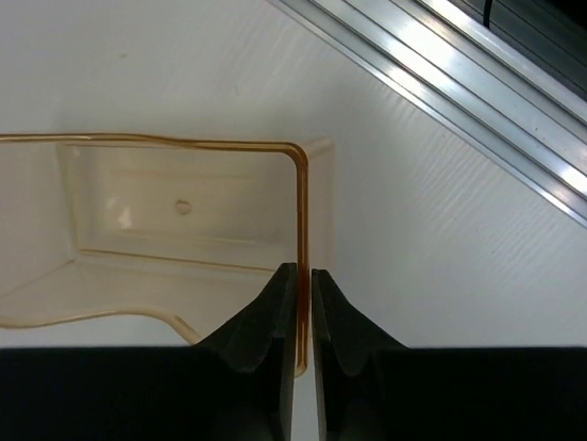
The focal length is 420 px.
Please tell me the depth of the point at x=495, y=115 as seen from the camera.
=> 21.6 cm
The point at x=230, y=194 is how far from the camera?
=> 22.1 cm
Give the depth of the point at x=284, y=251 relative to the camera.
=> 22.6 cm
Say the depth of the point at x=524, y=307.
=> 23.6 cm
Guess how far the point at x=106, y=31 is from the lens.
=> 23.4 cm
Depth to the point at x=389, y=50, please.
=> 21.6 cm
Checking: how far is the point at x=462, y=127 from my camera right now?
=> 21.9 cm
